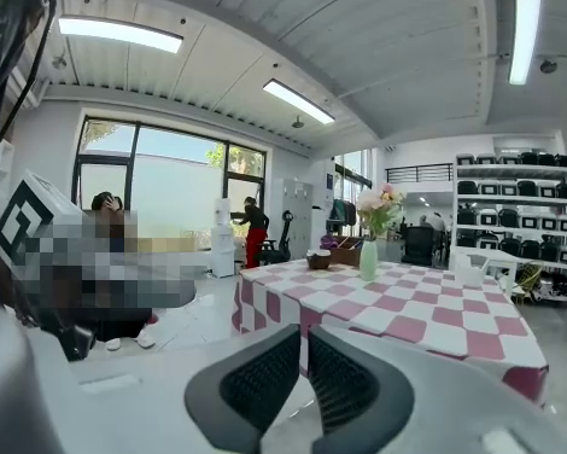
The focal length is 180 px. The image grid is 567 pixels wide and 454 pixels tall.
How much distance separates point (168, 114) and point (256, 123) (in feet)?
5.356

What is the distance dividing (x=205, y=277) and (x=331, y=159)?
4.378 m

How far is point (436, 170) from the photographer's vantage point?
4.093 metres

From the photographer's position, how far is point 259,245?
284.3 centimetres

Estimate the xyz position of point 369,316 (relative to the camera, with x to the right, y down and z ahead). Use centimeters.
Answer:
(16.6, 17.7, 30.7)

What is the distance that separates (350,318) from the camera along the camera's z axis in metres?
0.310

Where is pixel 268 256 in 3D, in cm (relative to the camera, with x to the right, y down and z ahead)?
(-23.3, 44.6, 273.8)

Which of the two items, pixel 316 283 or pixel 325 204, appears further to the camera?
pixel 325 204

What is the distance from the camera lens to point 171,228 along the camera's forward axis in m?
3.019

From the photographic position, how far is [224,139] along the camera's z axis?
3478 mm

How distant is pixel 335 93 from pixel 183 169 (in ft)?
9.124

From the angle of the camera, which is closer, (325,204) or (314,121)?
(314,121)

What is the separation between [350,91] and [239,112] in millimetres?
1957

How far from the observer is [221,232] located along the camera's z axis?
2.999 m

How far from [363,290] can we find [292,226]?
10.878ft

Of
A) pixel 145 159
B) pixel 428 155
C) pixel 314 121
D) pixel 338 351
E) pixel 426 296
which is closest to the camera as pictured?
pixel 338 351

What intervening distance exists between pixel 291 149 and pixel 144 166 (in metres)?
3.001

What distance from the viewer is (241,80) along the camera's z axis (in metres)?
2.152

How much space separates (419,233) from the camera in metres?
2.548

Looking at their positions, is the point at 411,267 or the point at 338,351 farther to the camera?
the point at 411,267

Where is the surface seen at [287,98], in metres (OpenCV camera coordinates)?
(0.019, -1.606, 2.032)

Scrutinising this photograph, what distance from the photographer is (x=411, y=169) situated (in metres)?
4.635

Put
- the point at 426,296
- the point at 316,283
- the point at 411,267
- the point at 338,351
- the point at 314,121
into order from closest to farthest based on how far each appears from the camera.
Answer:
1. the point at 338,351
2. the point at 426,296
3. the point at 316,283
4. the point at 411,267
5. the point at 314,121
